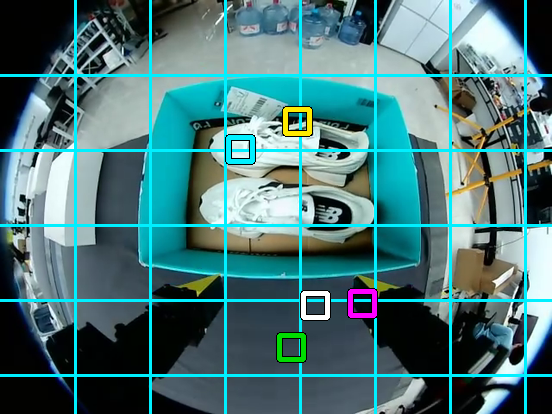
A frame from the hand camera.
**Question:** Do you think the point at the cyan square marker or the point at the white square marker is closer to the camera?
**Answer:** the point at the cyan square marker

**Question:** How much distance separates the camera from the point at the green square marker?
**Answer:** 33.2 centimetres

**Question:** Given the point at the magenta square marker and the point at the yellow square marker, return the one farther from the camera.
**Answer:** the point at the yellow square marker

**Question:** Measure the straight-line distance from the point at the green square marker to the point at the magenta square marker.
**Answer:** 35.0 centimetres

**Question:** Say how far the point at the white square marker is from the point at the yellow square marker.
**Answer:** 38.9 centimetres

